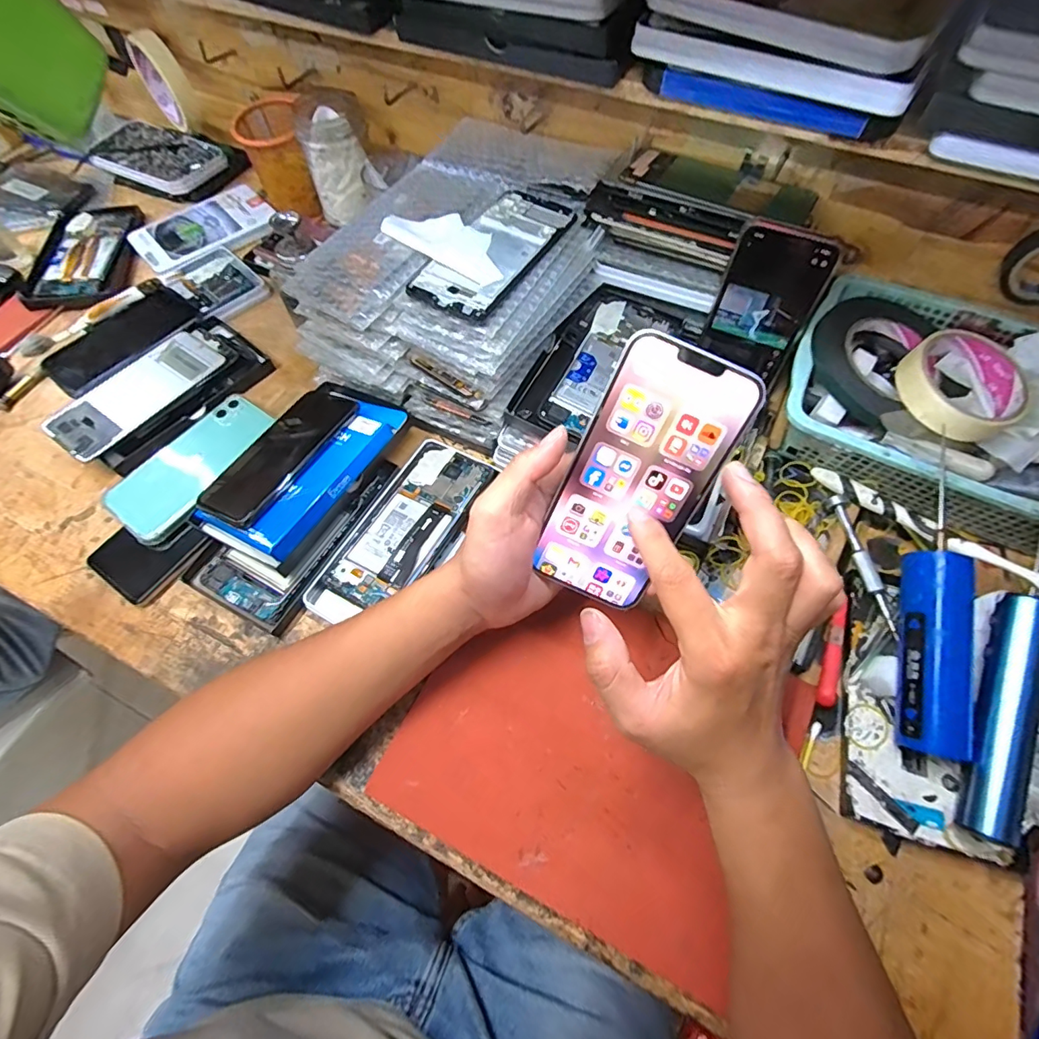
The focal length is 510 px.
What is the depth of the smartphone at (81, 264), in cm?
60.2
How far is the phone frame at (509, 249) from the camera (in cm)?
41.4
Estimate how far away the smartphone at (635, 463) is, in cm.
29.6
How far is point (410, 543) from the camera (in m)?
0.422
